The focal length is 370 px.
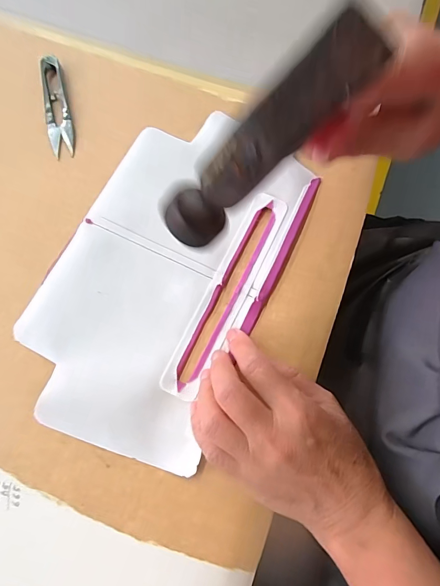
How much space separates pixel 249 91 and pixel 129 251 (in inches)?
7.43

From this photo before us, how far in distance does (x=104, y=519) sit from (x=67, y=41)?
1.377 ft

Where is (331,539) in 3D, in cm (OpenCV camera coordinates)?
(7.0, 15.6, 23.4)

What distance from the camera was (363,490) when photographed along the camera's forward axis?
0.231 meters

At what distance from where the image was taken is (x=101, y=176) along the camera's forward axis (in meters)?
0.326

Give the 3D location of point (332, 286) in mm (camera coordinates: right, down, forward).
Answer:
(92, -6, 303)

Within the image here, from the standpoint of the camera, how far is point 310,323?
0.294m

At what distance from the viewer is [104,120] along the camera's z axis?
0.343 meters

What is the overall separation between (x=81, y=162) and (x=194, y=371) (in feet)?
0.687

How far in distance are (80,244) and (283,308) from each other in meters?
0.174

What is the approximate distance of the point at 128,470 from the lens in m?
0.262

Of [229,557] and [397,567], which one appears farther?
[229,557]

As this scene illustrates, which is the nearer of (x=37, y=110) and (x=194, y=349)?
(x=194, y=349)

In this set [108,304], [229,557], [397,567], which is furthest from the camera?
[108,304]

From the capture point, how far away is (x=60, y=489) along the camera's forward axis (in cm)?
25.8

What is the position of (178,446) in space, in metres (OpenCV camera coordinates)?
(-0.029, 0.109, 0.262)

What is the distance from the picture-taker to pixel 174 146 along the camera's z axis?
1.095 ft

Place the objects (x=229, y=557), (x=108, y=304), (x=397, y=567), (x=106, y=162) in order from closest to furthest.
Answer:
(x=397, y=567), (x=229, y=557), (x=108, y=304), (x=106, y=162)

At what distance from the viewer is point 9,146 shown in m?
0.333

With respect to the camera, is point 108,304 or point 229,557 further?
point 108,304

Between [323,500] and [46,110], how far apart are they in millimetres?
381

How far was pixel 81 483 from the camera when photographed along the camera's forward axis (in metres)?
0.258

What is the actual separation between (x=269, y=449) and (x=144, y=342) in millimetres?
123
